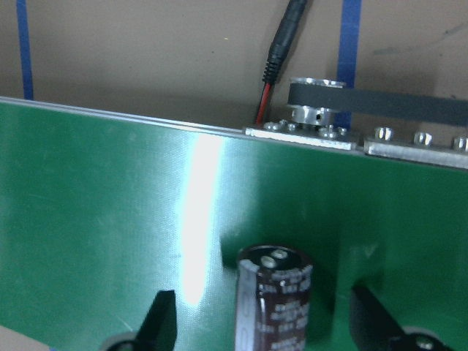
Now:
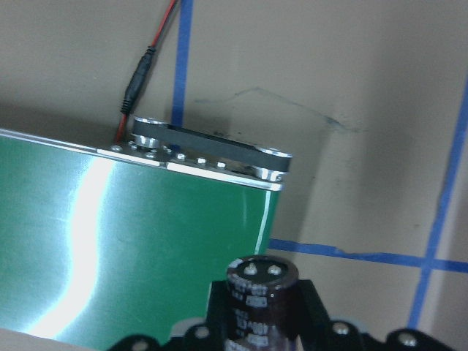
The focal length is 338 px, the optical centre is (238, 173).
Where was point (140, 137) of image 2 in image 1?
[302, 109]
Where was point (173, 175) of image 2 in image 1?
[379, 162]
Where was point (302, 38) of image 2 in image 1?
out of view
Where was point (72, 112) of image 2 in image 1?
[198, 90]
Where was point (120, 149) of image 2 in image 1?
[278, 128]
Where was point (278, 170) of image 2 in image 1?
out of view
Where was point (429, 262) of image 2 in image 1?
out of view
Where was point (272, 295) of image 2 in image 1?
moved
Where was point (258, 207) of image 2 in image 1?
out of view
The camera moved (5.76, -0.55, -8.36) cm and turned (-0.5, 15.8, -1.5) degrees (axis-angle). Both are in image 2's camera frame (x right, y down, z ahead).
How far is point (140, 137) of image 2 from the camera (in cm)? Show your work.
Same point in image 1: (302, 109)
Lens distortion: small
Corrected for the turn = (302, 109) rotated by (0.5, -15.8, 1.5) degrees = (210, 107)
Disparity in x = 210 - 140 = 70 px
Pixels from centre = 210 - 238 = -28 px
Depth = (focal length * move right - pixels from centre * move ahead) / disparity = (338 * 5.76 - (-28) * (-8.36)) / 70 = (1946.88 - 234.08) / 70 = 1712.8 / 70 = 24.5 cm
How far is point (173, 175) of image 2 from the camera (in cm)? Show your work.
Same point in image 1: (379, 162)
Lens distortion: small
Corrected for the turn = (379, 162) rotated by (0.5, -15.8, 1.5) degrees = (279, 162)
Disparity in x = 279 - 173 = 106 px
Pixels from centre = 279 - 238 = 41 px
Depth = (focal length * move right - pixels from centre * move ahead) / disparity = (338 * 5.76 - 41 * (-8.36)) / 106 = (1946.88 - (-342.76)) / 106 = 2289.64 / 106 = 21.6 cm
